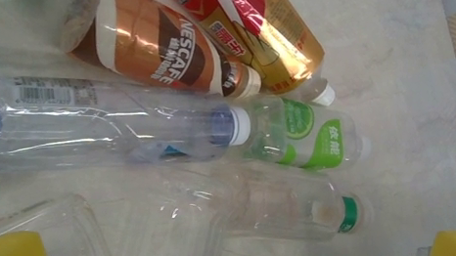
Prompt: Please report the left/right offset of the brown-labelled bottle @ column 157, row 47 from the gripper. In m, please.
Response: left by 0.051 m

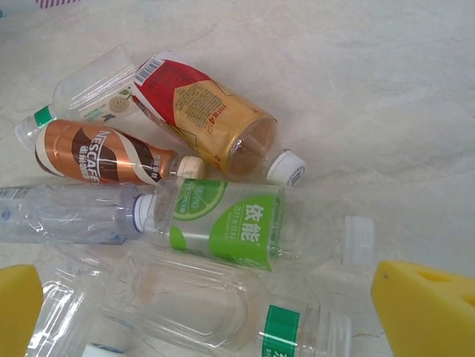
Prompt: Please report the left/right offset of the green-labelled bottle @ column 229, row 221 from the gripper. In m, please.
Response: right by 0.018 m

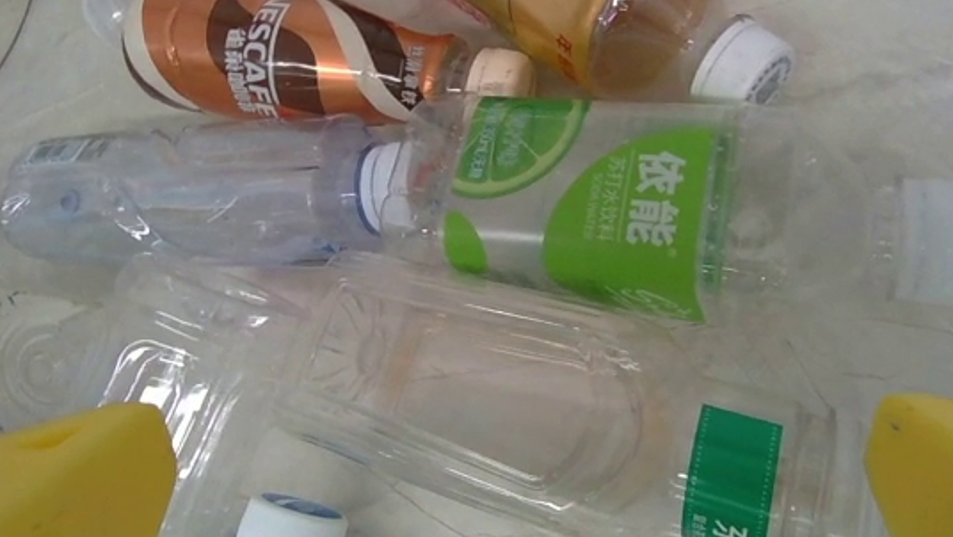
Prompt: Please report the left/right offset of the brown coffee bottle @ column 285, row 54 from the gripper. In m, please.
Response: left by 0.083 m

